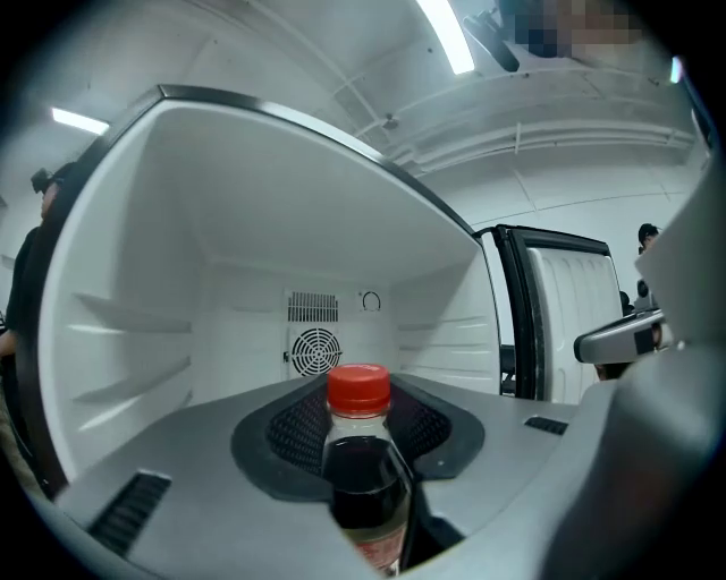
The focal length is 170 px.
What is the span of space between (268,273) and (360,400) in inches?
9.23

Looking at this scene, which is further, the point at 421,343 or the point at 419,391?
the point at 421,343

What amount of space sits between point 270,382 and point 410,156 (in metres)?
2.301

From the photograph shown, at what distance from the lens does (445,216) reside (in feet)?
0.562

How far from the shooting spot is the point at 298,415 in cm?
6.6

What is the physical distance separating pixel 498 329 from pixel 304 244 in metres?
0.292

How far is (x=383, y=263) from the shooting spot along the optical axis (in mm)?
267

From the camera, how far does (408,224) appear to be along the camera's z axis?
0.172 m

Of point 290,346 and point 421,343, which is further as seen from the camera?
point 421,343

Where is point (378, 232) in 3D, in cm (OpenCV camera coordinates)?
(1.9, -6.3, 18.3)

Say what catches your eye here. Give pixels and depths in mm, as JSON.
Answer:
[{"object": "red cap", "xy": [359, 391], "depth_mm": 82}, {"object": "fan grille", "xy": [315, 351], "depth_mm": 255}]

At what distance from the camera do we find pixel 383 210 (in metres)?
0.149

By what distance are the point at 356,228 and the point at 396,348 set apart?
27.2 cm

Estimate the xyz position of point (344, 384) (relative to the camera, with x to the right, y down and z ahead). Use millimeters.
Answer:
(-9, 51, 84)

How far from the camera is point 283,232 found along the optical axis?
16.4cm

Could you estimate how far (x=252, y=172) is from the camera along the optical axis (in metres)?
0.090

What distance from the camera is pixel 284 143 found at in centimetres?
8.0

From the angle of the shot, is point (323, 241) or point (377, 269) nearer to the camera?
point (323, 241)
